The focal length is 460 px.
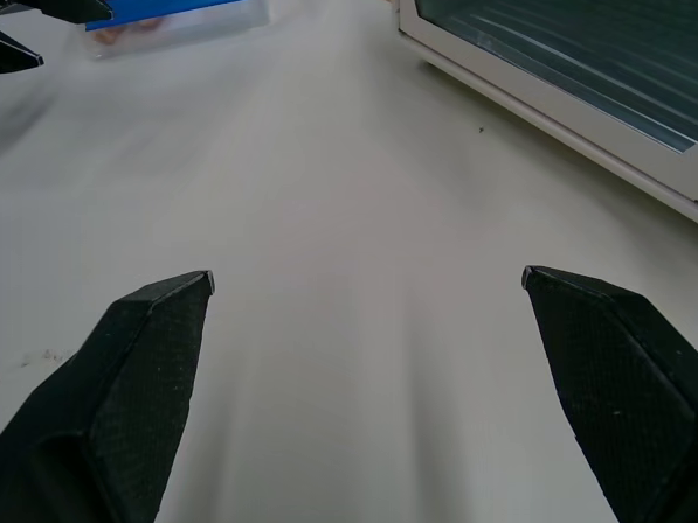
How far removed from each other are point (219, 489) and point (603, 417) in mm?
144

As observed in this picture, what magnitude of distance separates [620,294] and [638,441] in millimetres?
23

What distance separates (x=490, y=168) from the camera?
27.6 centimetres

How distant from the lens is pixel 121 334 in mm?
69

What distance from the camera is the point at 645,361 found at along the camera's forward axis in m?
0.064

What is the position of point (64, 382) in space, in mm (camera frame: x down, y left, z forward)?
(16, 38, 62)

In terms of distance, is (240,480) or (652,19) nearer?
(240,480)

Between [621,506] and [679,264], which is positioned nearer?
[621,506]

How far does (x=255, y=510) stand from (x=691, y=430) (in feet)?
0.484

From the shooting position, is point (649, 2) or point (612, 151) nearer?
point (612, 151)

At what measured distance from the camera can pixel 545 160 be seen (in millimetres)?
273

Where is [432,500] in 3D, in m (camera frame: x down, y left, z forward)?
(0.083, -0.029, 0.160)

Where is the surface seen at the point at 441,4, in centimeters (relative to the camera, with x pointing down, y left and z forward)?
(-18.9, -6.7, 33.2)

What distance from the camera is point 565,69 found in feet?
0.941

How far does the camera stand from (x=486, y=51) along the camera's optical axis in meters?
0.280

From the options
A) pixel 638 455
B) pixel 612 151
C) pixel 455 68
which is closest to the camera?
pixel 638 455

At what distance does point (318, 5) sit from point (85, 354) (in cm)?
52.2

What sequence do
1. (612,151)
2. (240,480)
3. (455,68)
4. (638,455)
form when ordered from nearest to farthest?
1. (638,455)
2. (240,480)
3. (612,151)
4. (455,68)

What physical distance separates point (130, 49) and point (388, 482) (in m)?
0.463

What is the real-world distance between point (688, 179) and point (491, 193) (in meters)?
0.093

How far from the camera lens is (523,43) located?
1.035 ft

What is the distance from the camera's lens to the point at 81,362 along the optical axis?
0.212 ft

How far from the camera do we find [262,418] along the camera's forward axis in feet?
0.612
